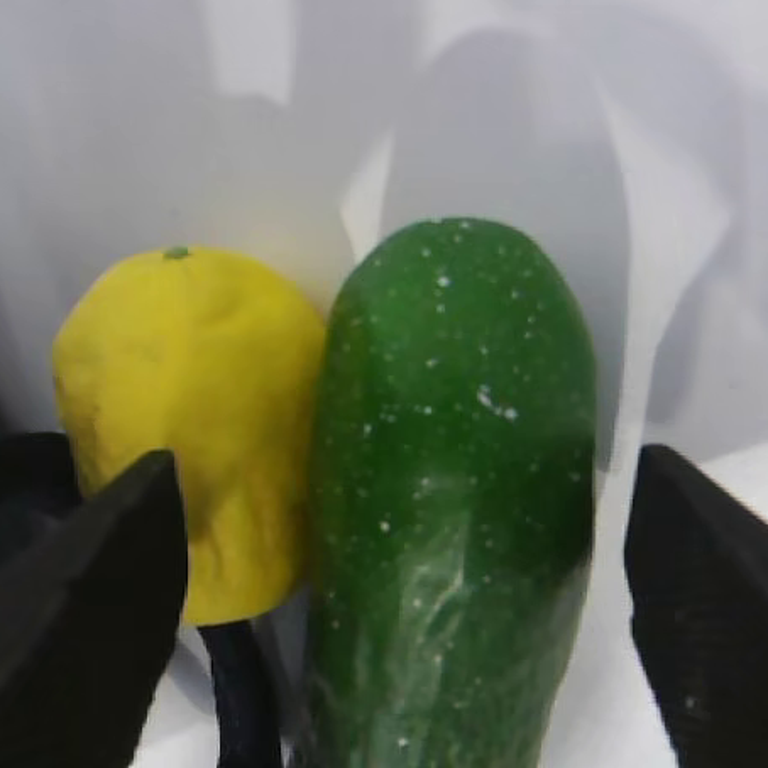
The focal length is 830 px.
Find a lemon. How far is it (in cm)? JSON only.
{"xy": [188, 354], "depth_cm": 12.8}
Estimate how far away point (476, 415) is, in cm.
10.5
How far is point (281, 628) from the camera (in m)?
0.203
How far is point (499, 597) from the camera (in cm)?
11.3
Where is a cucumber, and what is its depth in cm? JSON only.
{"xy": [455, 420], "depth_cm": 10.6}
